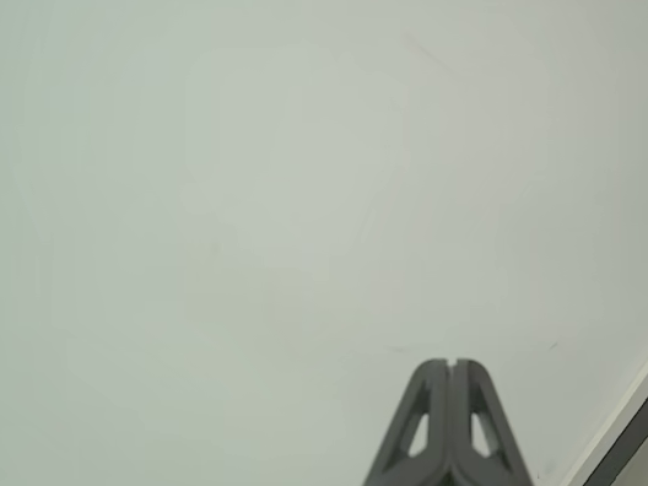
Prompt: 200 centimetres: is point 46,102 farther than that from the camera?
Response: No.

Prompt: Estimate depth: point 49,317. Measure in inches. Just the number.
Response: 30.3

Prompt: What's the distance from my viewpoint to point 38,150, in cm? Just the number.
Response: 68.8

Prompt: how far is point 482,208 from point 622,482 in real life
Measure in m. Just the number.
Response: 0.466

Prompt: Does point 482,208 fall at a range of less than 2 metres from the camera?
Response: Yes.

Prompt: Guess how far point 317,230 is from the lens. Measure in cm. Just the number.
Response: 68.5

